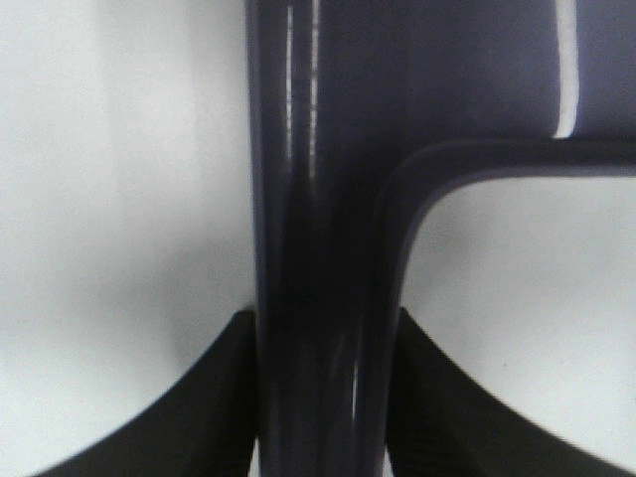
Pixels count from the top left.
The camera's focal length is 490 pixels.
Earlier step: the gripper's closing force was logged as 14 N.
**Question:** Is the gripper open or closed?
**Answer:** Mostly closed

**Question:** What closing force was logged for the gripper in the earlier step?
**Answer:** The logged closing force was 14 N.

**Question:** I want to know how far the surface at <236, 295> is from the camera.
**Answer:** Roughly 118 mm.

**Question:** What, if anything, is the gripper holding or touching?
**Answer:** The gripper appears to be holding the narrow lower part of a dark, smooth-looking object.

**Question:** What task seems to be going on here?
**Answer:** Grasping a dark item

